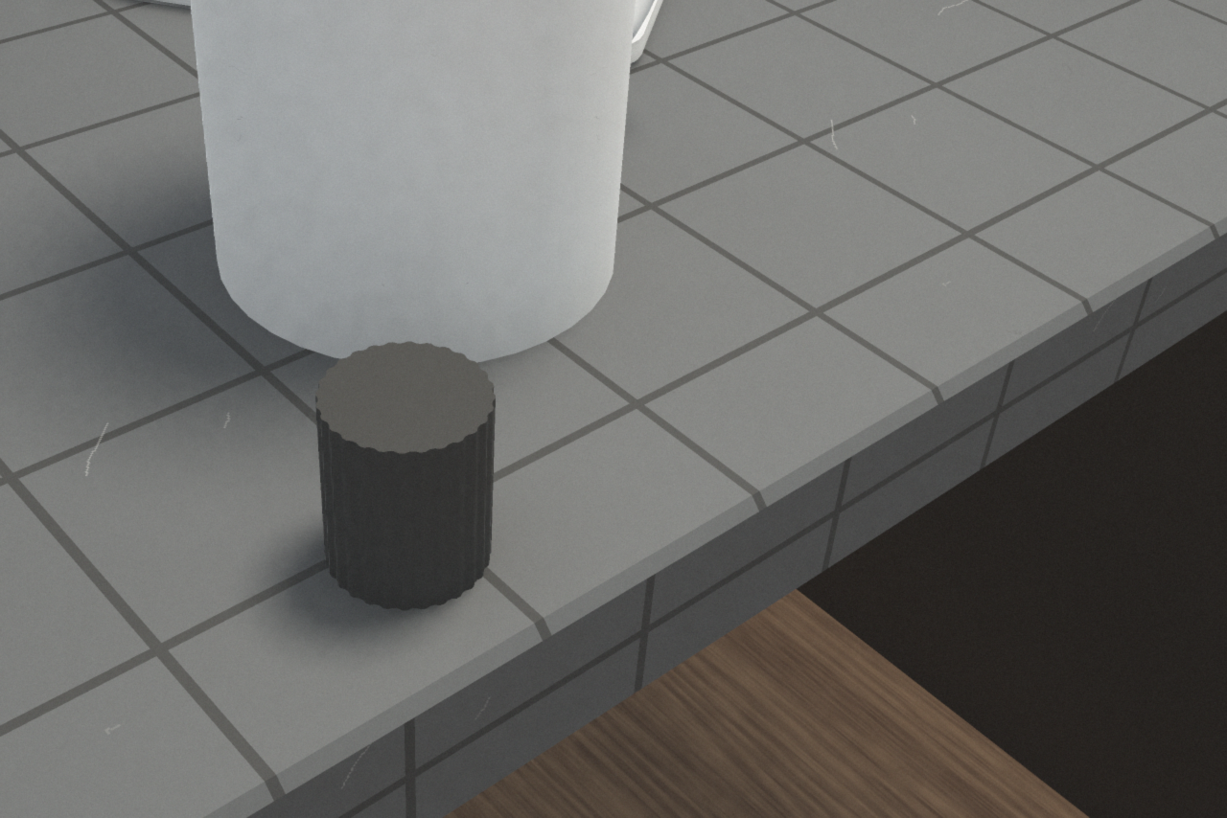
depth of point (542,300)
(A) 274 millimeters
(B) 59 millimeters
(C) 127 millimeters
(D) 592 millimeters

(A) 274 millimeters

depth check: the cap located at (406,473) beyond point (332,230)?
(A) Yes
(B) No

(B) No

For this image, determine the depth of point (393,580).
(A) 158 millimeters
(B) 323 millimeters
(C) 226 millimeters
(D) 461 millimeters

(C) 226 millimeters

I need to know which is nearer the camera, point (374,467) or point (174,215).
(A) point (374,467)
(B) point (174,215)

(A) point (374,467)

